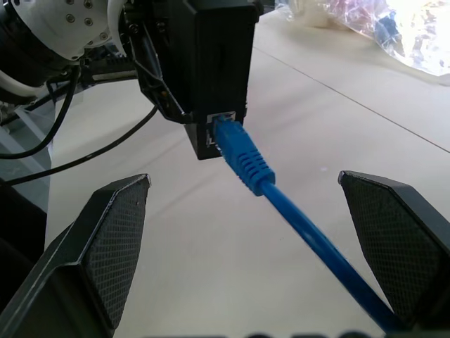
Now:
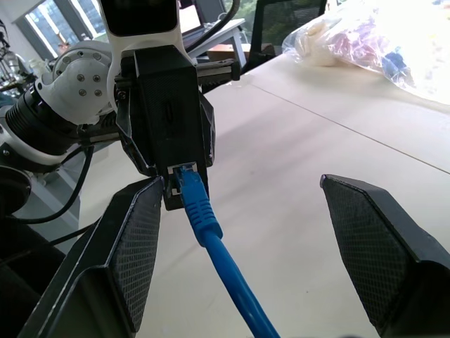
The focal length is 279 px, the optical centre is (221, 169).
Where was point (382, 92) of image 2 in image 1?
[371, 58]
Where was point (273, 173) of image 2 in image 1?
[262, 131]
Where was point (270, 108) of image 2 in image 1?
[259, 66]
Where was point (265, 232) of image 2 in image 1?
hidden
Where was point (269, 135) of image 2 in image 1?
[258, 93]
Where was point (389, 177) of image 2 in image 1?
[371, 139]
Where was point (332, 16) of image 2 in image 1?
out of view
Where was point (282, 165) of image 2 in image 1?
[270, 123]
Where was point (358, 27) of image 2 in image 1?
out of view
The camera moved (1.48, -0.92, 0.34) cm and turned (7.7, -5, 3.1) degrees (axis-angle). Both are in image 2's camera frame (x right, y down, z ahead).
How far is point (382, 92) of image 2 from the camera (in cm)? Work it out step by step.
Match in image 1: (371, 58)
Lens distortion: small
Corrected for the turn = (371, 58) rotated by (-7.7, 5, -3.1) degrees = (391, 87)
Disparity in x = 391 - 382 = 9 px, too small to triangulate
Estimated depth: about 39.0 cm
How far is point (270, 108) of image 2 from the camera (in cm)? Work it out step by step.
Match in image 1: (259, 66)
Lens distortion: small
Corrected for the turn = (259, 66) rotated by (-7.7, 5, -3.1) degrees = (278, 103)
Disparity in x = 278 - 270 = 8 px, too small to triangulate
Estimated depth: about 46.4 cm
